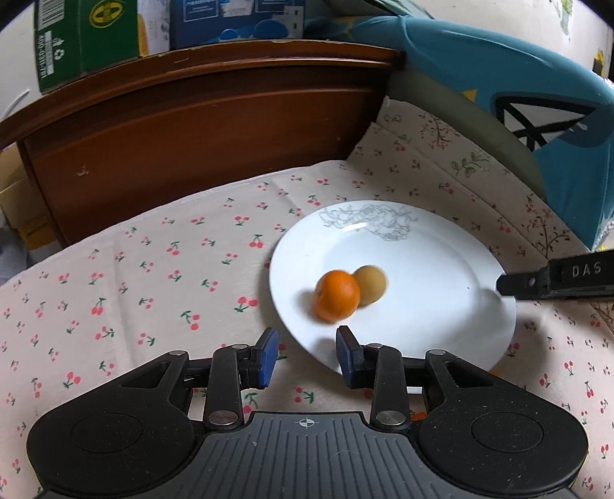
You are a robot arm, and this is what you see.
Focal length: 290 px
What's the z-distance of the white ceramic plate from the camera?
20.9 centimeters
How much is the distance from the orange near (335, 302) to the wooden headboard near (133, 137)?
25.4 centimeters
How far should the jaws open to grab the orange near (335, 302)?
2.9 centimeters
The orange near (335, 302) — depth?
17.7 centimeters
